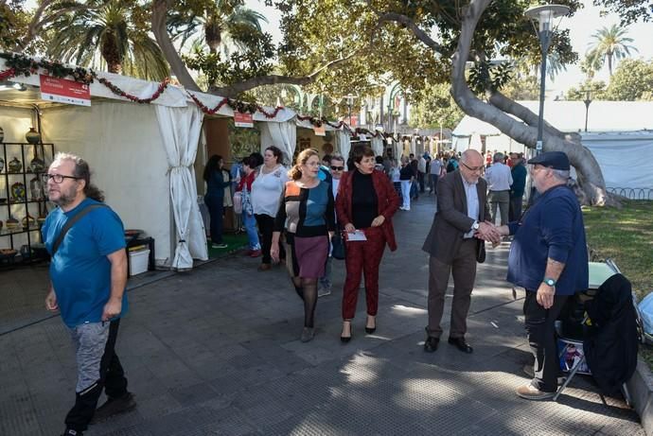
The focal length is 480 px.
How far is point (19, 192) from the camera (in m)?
7.76
